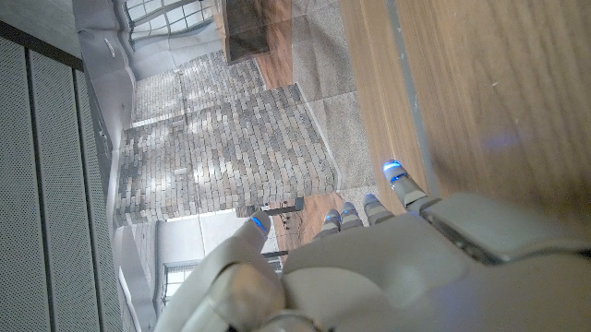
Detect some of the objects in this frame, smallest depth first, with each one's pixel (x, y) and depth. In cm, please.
- window: [174, 277], 62.4 cm
- window: [147, 18], 64.2 cm

